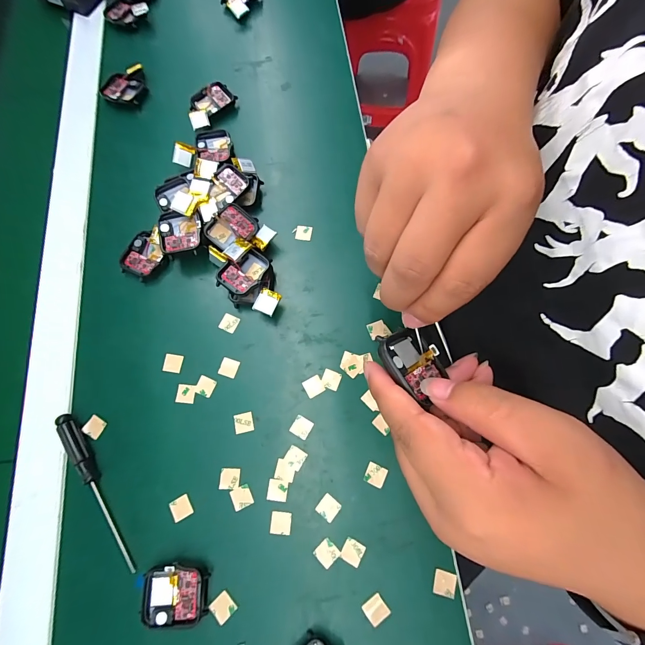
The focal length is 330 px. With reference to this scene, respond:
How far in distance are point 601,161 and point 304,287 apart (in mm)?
219

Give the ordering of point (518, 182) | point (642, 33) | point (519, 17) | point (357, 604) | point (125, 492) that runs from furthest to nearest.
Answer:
1. point (125, 492)
2. point (357, 604)
3. point (519, 17)
4. point (642, 33)
5. point (518, 182)

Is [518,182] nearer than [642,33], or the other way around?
[518,182]

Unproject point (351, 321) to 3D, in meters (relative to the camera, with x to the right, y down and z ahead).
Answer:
(0.026, -0.001, 0.298)

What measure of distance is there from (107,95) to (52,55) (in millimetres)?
287

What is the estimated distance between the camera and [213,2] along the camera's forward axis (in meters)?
0.431

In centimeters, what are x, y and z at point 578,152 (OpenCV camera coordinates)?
(14.5, -9.7, 18.5)

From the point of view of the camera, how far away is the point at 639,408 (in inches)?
6.75

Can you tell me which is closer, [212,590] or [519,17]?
[519,17]

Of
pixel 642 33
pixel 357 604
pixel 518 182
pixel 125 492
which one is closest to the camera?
pixel 518 182

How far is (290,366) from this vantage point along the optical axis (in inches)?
11.28

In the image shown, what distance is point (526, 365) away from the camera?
0.750 feet

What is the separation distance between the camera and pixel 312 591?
0.784ft

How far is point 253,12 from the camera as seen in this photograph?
417 millimetres

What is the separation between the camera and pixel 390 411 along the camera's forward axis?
165 millimetres

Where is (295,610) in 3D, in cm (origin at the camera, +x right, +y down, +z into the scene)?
(-2.0, 21.0, 23.7)

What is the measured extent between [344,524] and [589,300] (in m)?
0.228

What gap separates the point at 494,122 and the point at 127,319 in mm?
317

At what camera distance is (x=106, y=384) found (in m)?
0.285

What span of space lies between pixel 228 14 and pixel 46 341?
45.3cm

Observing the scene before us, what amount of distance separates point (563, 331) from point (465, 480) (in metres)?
0.135

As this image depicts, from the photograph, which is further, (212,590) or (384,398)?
(212,590)

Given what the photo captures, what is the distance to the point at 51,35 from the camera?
0.502 meters
